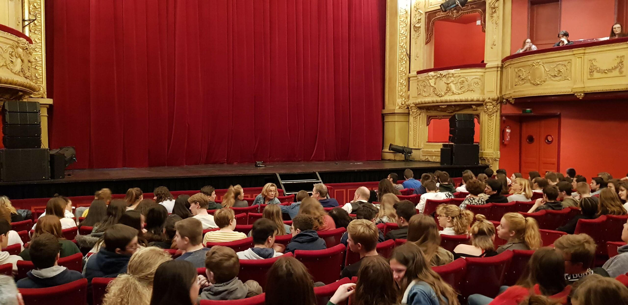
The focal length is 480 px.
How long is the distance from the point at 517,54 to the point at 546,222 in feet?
24.5

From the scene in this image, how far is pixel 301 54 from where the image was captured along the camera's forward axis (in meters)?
13.8

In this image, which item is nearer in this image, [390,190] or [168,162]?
[390,190]

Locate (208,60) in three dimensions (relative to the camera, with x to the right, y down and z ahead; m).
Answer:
(-2.73, -2.39, 12.52)

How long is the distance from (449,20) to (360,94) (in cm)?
409

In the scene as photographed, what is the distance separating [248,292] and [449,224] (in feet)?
7.18

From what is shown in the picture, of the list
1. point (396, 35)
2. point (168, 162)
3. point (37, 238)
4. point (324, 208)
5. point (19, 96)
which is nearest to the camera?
point (37, 238)

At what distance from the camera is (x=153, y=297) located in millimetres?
1923

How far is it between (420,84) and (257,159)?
515 cm

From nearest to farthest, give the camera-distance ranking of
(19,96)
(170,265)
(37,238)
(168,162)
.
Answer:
(170,265), (37,238), (19,96), (168,162)

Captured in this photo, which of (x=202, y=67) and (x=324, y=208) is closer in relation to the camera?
(x=324, y=208)

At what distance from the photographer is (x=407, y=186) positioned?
810 cm

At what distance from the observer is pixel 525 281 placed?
2463mm

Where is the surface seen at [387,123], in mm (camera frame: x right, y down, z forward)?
(2302, -908, 15055)

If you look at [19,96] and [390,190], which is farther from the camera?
[19,96]

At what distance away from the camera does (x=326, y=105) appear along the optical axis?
1416 centimetres

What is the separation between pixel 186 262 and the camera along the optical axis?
6.54 ft

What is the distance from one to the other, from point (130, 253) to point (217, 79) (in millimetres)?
10090

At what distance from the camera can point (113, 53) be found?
11.3 meters

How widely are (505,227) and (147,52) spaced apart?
408 inches

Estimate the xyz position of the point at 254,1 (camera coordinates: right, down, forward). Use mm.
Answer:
(-1638, -4116, 13164)

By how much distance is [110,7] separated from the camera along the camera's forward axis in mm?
11320

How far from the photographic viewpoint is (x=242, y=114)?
13039mm
